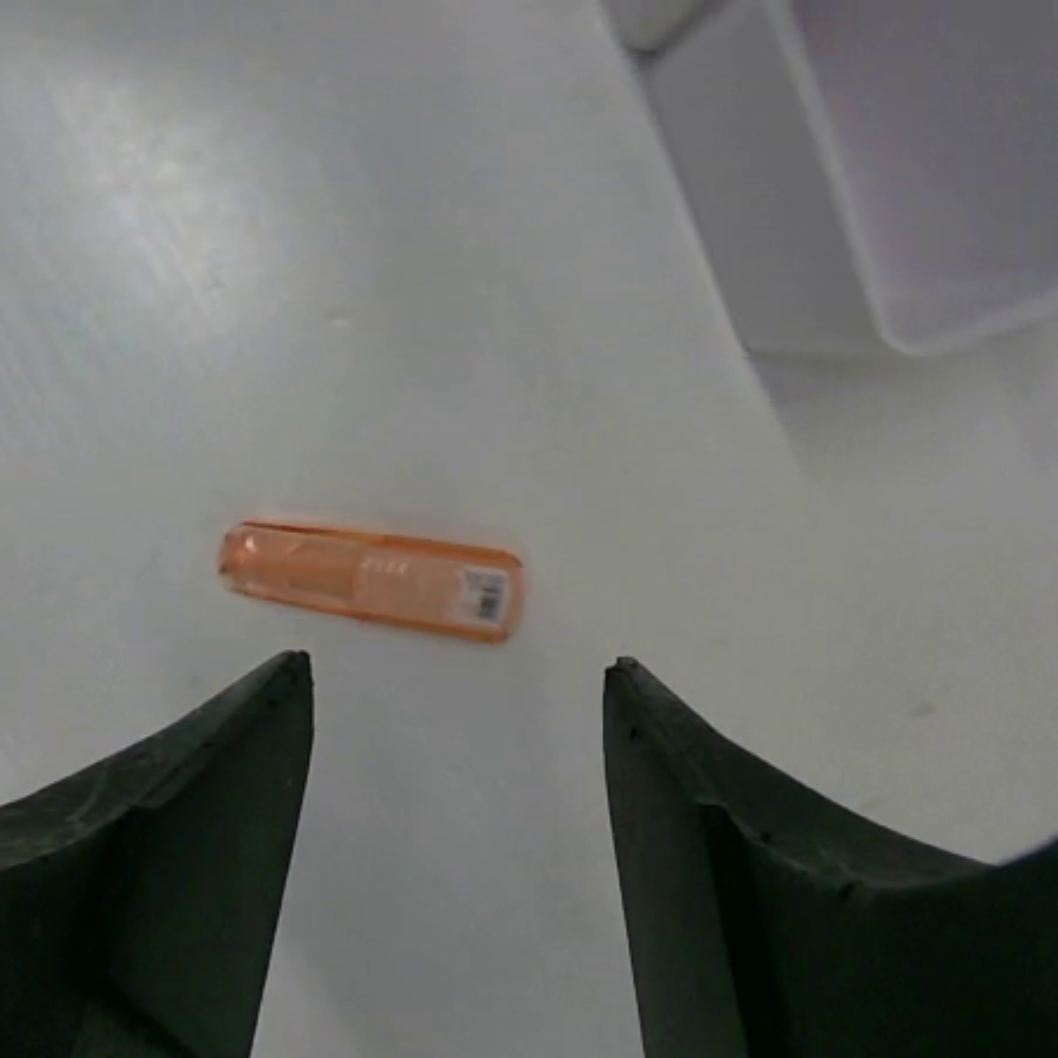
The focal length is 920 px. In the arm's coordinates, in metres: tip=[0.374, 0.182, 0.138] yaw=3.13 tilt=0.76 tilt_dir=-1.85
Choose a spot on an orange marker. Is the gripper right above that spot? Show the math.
Orange marker: at (399, 580)
Going straight down, the gripper lands at: (376, 571)
Error right in the image ≈ 0.006 m
Error up in the image ≈ -0.002 m
Image right, in the arm's axes = (cos(yaw), sin(yaw)) = (cos(3.13), sin(3.13)) = (-1.000, 0.012)
Image up, in the arm's axes = (-sin(yaw), cos(yaw)) = (-0.012, -1.000)
Move = error right * image right + error up * image up = 0.006 * (-1.000, 0.012) + (-0.002) * (-0.012, -1.000) = (-0.006, 0.002) m
Goal = tip + move = (0.374, 0.182) + (-0.006, 0.002) = (0.368, 0.184) m
Distance to move = sqrt((-0.006)^2 + 0.002^2) = 0.006 m
Lined up (within 0.02 m)? 0.006 < 0.02, so yes
